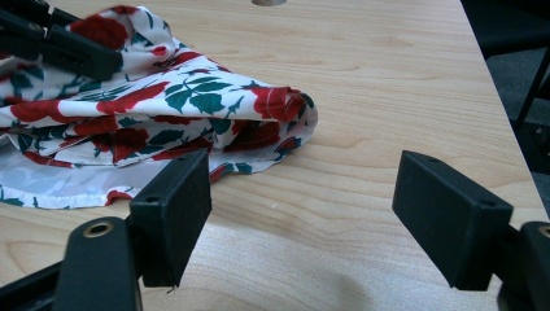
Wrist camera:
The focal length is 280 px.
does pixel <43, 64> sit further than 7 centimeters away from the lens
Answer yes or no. yes
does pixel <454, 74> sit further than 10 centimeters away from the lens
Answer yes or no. yes
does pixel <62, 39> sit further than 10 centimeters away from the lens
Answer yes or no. yes
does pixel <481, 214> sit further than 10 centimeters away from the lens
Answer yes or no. no
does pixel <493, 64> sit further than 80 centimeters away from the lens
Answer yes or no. yes
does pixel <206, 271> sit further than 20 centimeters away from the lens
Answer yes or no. no
